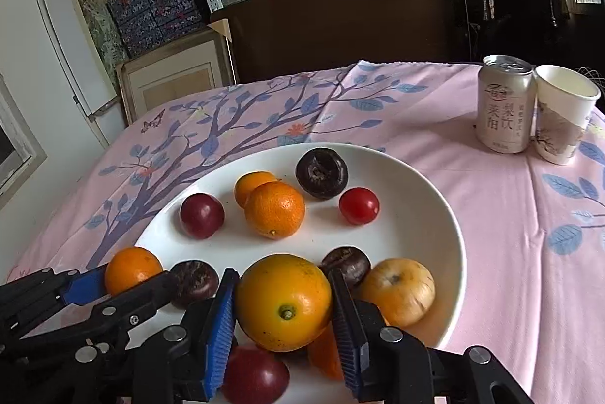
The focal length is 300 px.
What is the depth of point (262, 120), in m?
0.43
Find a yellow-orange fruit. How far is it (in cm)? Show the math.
Pixel: (284, 301)
Opposite edges: (236, 303), (330, 303)
Span in pixels = 330 - 236 = 94 px
True span ≈ 3.3 cm
Depth = focal length * true span / span in pixels = 300 * 3.3 / 94 = 10.5 cm
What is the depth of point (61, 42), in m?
0.96
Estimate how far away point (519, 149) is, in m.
0.24
